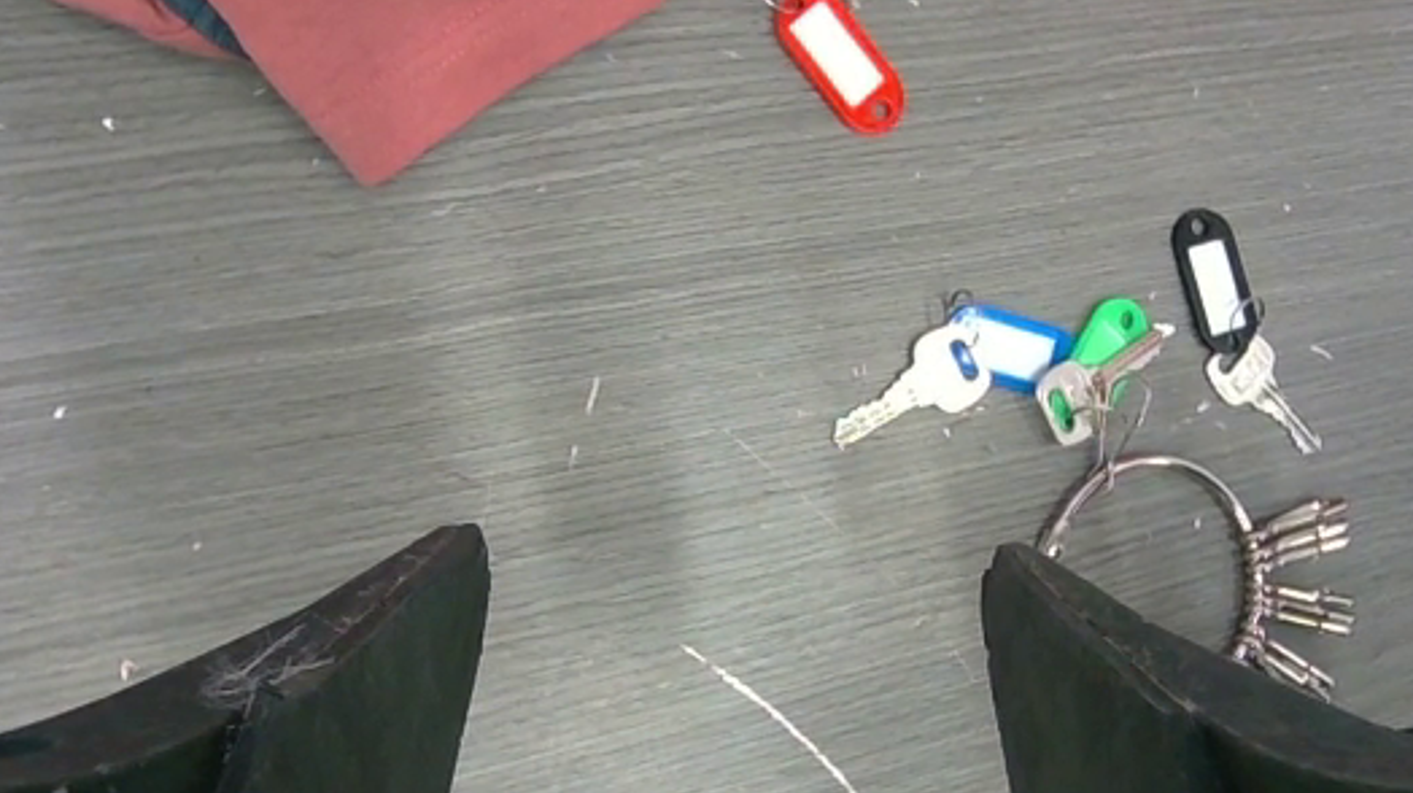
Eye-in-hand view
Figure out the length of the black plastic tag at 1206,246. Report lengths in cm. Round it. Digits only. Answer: 5
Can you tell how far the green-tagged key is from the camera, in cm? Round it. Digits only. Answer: 33
